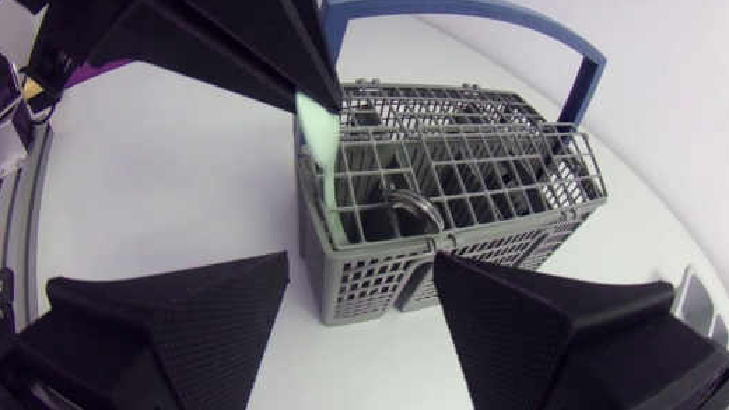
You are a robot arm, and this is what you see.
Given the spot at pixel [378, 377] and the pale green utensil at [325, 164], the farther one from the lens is the spot at pixel [378, 377].
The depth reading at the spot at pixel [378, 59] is 545 mm.
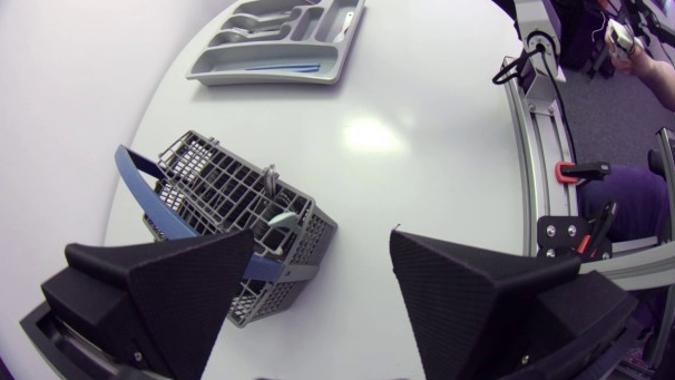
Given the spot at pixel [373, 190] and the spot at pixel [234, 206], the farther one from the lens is the spot at pixel [373, 190].
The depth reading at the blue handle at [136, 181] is 160 mm.
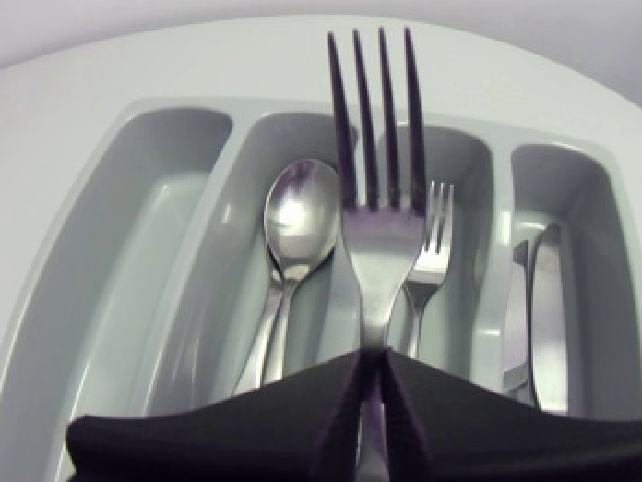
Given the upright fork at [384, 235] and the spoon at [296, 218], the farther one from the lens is the spoon.
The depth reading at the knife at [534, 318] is 191 mm.
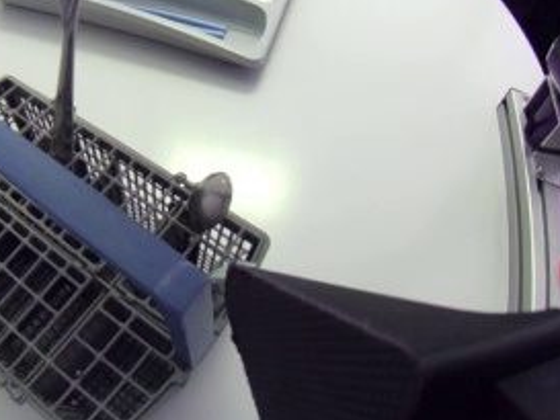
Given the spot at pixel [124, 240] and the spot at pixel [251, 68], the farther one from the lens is the spot at pixel [251, 68].
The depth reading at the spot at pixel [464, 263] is 419 mm.
